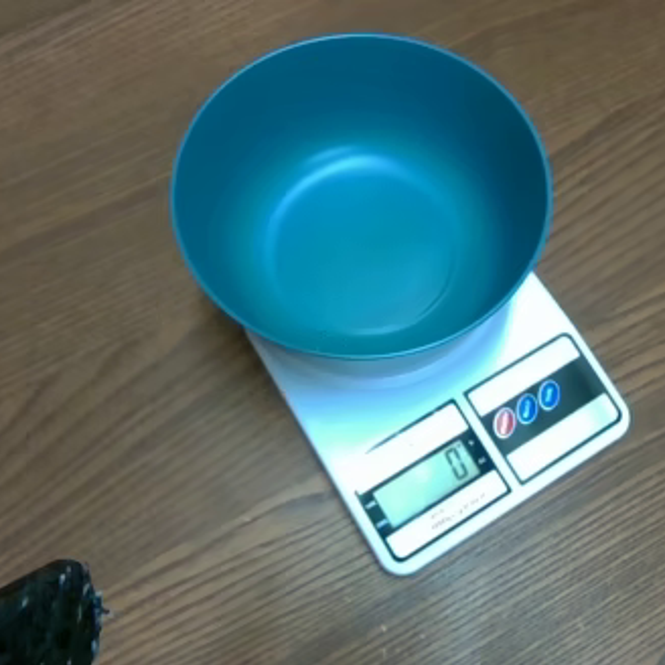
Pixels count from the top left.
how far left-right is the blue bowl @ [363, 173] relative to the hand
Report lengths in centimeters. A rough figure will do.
My estimate is 3 centimeters to the left.
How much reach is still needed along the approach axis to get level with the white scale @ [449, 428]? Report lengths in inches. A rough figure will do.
It's 9 inches.
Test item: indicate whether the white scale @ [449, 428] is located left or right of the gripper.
The white scale @ [449, 428]? right.
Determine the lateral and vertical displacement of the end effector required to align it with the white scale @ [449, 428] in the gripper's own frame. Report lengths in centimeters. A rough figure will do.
The gripper should go 2 centimeters to the right and 10 centimeters down.
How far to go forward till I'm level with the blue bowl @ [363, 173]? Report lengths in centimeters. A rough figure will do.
Estimated 30 centimeters.
